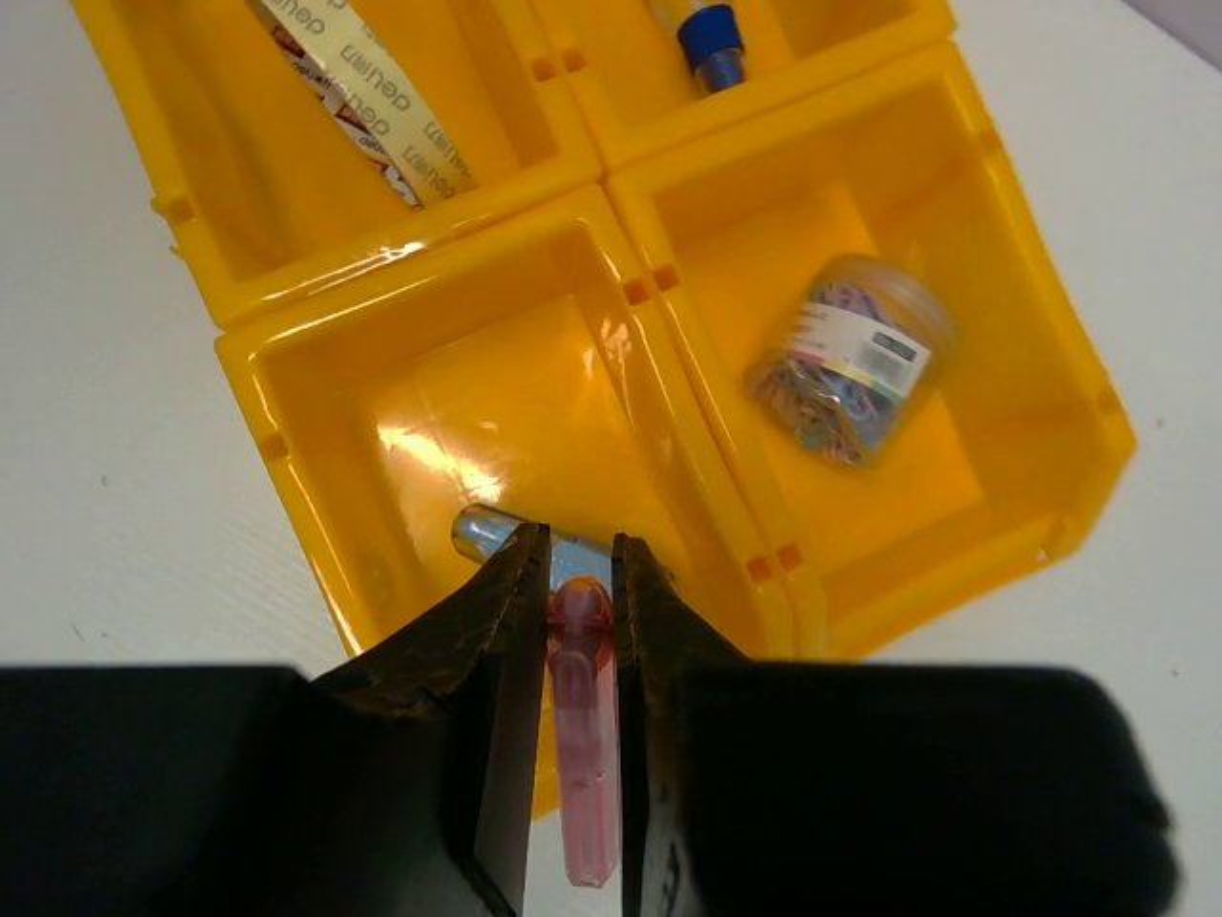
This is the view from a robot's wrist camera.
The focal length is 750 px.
the small jar est. width (inches) ... 1.9
more distant of the small jar / the pink marker ... small jar
the small jar overall length (inches) ... 2.7
the small jar near (871, 335) to the pink marker near (579, 612) straight line (inches) ... 6.2
